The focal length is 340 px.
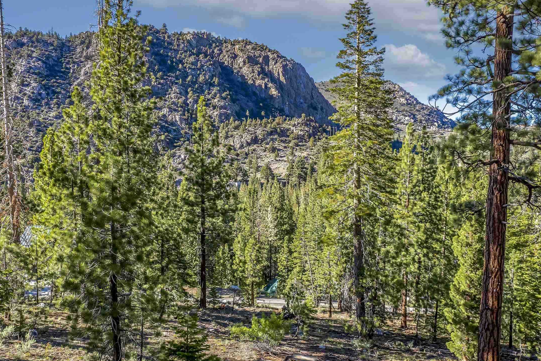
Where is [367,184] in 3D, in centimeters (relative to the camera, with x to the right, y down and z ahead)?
(408, 21, 1528)

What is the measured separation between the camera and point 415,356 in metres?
16.2

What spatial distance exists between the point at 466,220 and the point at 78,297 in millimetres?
18032

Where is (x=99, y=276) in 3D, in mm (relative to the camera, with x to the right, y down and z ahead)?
(-3602, 2026, 6812)

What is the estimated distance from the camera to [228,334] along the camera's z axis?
50.9 feet

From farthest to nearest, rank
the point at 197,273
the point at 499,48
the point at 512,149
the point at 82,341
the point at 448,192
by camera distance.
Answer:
1. the point at 197,273
2. the point at 448,192
3. the point at 82,341
4. the point at 512,149
5. the point at 499,48

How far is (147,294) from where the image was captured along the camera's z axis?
7706mm

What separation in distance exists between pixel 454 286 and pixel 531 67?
15.2 meters

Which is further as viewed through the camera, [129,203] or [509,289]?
[509,289]

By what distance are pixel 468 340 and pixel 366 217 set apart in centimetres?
647

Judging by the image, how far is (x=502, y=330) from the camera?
23.1m

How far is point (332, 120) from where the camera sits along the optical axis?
1589 centimetres

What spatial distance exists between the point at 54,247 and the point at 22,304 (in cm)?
491

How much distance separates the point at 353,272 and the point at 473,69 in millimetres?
10188

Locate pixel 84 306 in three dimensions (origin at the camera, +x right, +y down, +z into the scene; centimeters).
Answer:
(-394, 266, 679)

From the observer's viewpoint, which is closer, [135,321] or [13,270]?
[135,321]

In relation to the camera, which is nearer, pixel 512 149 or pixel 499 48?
pixel 499 48

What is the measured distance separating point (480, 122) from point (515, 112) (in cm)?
60

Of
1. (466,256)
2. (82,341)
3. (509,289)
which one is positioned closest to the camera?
(82,341)

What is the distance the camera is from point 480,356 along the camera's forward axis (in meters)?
8.33

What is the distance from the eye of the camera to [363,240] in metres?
15.8

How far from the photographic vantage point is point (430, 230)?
72.1 feet

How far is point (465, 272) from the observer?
54.3 feet
